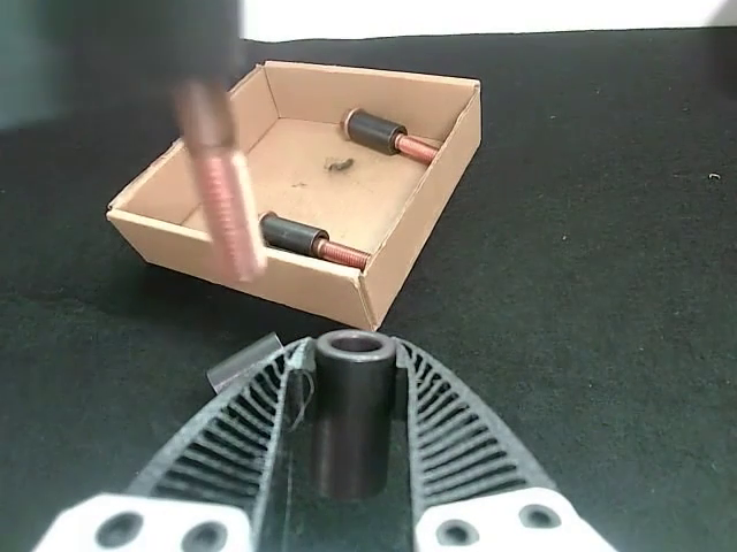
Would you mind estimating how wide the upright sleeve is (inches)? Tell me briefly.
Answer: 0.7 in or so.
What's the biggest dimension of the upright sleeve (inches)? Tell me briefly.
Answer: Somewhere around 1.6 in.
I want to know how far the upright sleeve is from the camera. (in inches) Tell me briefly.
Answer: Depth: 4.7 in.
